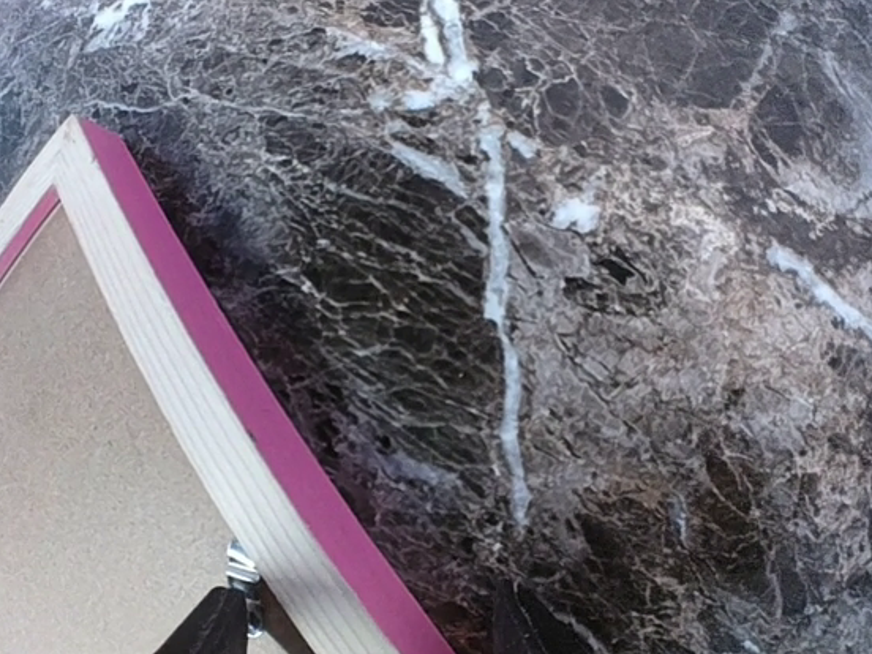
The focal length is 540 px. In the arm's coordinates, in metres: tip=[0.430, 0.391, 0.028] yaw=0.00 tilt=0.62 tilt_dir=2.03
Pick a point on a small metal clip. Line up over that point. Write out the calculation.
Small metal clip: pixel (244, 575)
Where the gripper would land: (370, 613)
Offset right in the picture ≈ -0.026 m
Offset up in the picture ≈ 0.006 m
Picture right, in the arm's axes = (cos(yaw), sin(yaw)) = (cos(0.00), sin(0.00)) = (1.000, 0.000)
Picture up, in the arm's axes = (-sin(yaw), cos(yaw)) = (0.000, 1.000)
Move = offset right × picture right + offset up × picture up = -0.026 × (1.000, 0.000) + 0.006 × (0.000, 1.000) = (-0.026, 0.006) m
Target = tip + move = (0.430, 0.391) + (-0.026, 0.006) = (0.404, 0.397) m
Distance to move = √((-0.026)² + 0.006²) = 0.027 m
Lined up before moving (within 0.02 m)? 0.027 ≥ 0.02, so no
